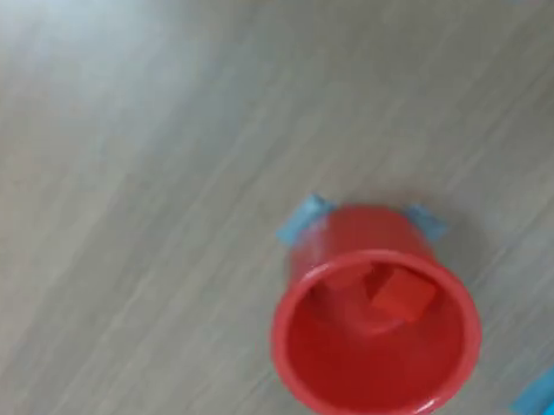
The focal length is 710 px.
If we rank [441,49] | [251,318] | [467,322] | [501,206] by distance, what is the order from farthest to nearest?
[251,318], [501,206], [441,49], [467,322]

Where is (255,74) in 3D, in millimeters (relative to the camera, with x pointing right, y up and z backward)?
(-11, 66, -352)

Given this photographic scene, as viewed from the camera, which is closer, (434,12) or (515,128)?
(434,12)

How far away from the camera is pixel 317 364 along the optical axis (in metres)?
0.36

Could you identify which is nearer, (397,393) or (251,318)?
(397,393)

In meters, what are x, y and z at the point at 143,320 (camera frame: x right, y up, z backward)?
(-0.076, -0.065, -0.413)

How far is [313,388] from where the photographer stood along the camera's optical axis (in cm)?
34.5

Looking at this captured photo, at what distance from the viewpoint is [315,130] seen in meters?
0.36

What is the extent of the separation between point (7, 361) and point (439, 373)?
9.78 inches

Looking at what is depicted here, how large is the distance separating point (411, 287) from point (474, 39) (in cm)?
13.1

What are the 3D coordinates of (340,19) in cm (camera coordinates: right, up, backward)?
(3.0, 9.0, -34.0)

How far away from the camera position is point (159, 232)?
1.278 ft

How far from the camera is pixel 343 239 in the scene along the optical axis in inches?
13.17

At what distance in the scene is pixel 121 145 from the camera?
0.37 meters

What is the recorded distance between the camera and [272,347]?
333 mm

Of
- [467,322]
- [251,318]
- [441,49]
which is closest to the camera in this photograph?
[467,322]

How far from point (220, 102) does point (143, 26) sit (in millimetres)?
51

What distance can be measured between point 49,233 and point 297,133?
14.6 centimetres

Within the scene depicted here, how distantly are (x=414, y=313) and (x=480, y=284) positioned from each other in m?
0.04

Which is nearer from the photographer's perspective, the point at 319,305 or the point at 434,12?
the point at 434,12

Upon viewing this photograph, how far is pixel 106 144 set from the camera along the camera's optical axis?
369 mm

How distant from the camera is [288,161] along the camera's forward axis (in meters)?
0.37

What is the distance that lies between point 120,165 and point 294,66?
0.10 m
